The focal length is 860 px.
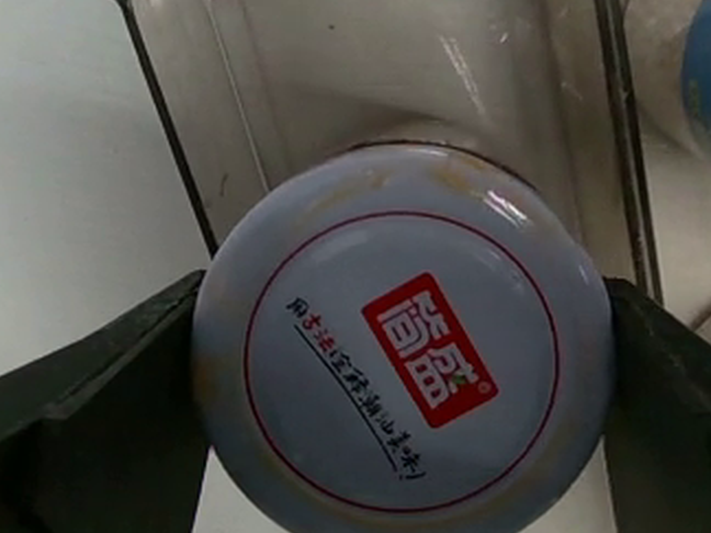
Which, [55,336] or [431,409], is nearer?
[431,409]

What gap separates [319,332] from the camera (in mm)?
123

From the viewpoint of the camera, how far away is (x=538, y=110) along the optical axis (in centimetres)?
20.7

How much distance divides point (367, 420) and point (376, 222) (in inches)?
1.11

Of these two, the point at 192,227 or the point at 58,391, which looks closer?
the point at 58,391

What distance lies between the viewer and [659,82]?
0.584 ft

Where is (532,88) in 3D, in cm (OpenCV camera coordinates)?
(4.3, -4.3, 20.5)

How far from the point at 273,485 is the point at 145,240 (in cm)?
10.9

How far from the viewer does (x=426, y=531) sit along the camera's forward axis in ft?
0.42

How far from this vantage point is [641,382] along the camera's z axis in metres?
0.11

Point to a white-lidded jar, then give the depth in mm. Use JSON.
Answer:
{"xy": [407, 352], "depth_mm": 122}

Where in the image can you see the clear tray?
(393,18)

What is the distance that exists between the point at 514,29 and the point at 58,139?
112 millimetres

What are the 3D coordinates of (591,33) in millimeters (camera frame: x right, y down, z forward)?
(57, -56, 199)

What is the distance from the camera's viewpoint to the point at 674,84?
6.65 inches

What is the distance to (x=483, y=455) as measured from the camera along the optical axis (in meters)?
0.12

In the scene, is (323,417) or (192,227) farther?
(192,227)

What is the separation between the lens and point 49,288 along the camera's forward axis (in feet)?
0.75
